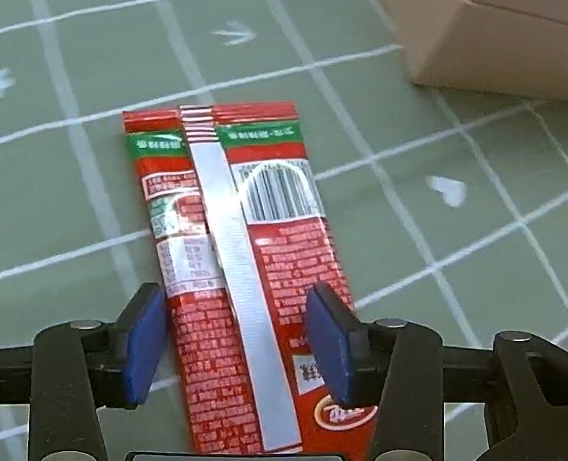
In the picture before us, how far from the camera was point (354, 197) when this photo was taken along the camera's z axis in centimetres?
20.5

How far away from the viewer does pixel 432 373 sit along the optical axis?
8.8cm

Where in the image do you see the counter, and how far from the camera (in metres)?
(6,26), 0.197 metres

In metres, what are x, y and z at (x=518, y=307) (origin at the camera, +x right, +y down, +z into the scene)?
(0.089, 0.031, 0.203)

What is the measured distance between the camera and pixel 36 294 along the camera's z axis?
0.161 metres

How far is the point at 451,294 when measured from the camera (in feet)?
0.651

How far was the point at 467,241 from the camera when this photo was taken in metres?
0.209

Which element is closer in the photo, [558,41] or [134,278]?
[134,278]

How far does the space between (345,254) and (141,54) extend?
0.355 ft

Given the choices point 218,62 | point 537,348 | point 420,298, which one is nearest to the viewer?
point 537,348

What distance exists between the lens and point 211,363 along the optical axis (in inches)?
6.10

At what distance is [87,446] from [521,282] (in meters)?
0.184

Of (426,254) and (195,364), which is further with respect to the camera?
(426,254)

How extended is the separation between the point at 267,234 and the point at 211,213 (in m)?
0.018

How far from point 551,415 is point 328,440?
8.9 cm

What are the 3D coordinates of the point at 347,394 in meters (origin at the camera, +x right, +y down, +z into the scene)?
(0.012, 0.031, 0.105)

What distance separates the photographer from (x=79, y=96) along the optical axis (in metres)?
0.193

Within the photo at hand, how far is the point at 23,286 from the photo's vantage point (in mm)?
160

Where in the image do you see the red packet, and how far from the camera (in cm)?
[238,269], 16.4 cm
